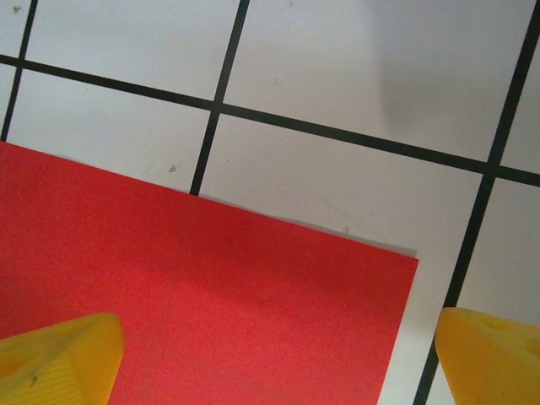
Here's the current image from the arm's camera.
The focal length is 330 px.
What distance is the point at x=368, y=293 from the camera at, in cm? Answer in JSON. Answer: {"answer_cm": 11.7}
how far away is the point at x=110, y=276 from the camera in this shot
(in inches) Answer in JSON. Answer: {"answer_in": 5.5}
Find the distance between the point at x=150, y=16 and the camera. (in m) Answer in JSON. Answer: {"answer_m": 0.137}
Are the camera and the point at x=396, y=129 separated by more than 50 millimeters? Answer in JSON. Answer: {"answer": true}
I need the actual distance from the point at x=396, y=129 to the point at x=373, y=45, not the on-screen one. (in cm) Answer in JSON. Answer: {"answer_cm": 3.1}
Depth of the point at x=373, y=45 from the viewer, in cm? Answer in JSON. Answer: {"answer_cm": 11.7}
